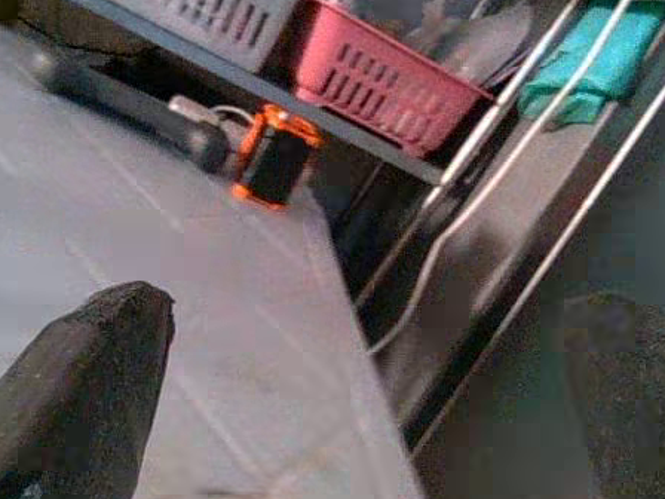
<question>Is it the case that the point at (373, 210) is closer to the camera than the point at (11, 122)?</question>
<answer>no</answer>
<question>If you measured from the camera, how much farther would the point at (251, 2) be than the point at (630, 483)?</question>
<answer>about 26.1 inches</answer>
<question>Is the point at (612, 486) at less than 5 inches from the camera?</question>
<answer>yes</answer>
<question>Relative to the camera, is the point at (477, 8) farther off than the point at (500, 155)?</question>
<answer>yes</answer>
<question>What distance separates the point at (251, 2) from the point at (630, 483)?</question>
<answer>about 29.8 inches</answer>
